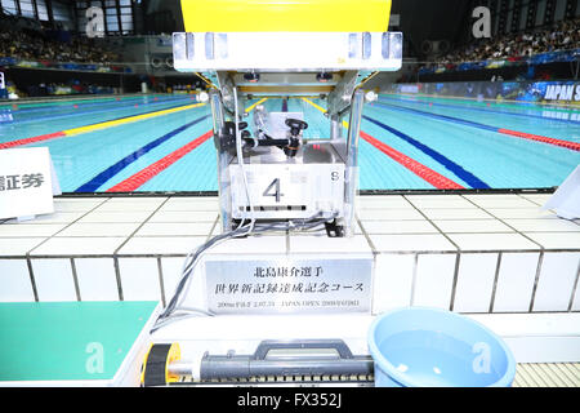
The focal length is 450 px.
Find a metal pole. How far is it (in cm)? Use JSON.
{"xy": [352, 160], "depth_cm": 120.4}
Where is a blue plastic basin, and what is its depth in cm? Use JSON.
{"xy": [437, 351], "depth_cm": 104.6}
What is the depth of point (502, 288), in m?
1.237
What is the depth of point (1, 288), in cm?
122.8
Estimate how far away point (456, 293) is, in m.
1.242
